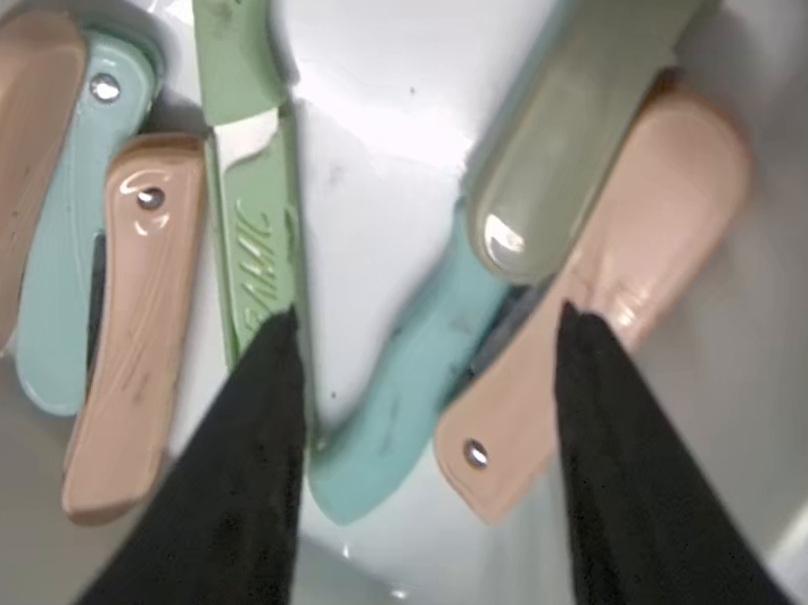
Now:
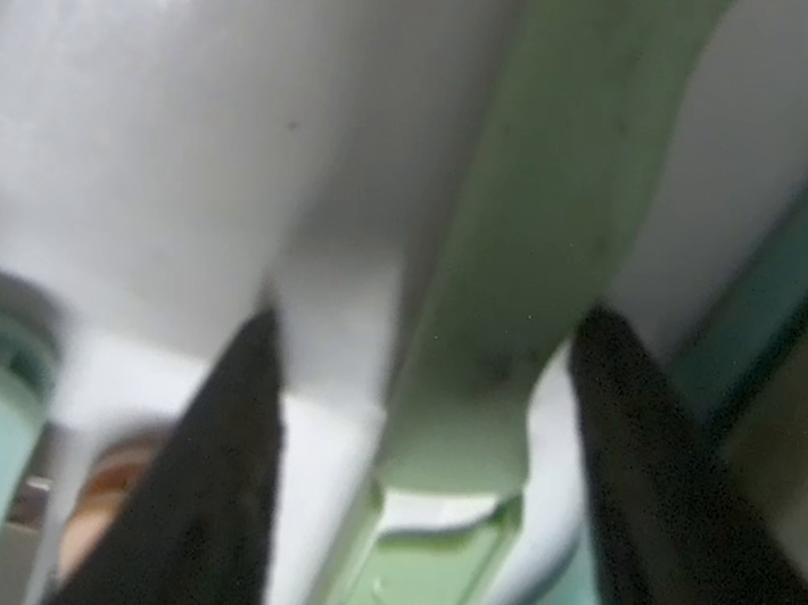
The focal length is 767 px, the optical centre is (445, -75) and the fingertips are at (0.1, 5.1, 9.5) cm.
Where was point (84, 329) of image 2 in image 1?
[177, 43]
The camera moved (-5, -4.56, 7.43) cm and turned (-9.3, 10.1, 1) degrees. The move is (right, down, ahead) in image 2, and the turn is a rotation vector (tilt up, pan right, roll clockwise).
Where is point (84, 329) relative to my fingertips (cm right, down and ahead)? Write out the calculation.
In image 1: (177, 43)
Lens distortion: small
Without the rotation = (177, 43) rotated by (9.3, -10.1, -1) degrees = (19, -72)
Disparity in y = -72 − 329 = -401 px
Pixels from centre = -72 − (-75) = 3 px
Depth = (focal length × move down − pixels from centre × move ahead) / disparity = (767 × (-4.56) − 3 × 7.43) / (-401) = (-3497.52 − 22.29) / (-401) = -3519.81 / (-401) = 8.8 cm
Right of the camera ≈ -4.1 cm
Down from the camera ≈ 4.3 cm
From the fingertips = (right, down, depth) − fingertips = (-4.1, 4.3, 8.8) − (0.1, 5.1, 9.5) = (-4.2, -0.8, -0.7) cm
Would the fingertips close on that exact spot? maybe
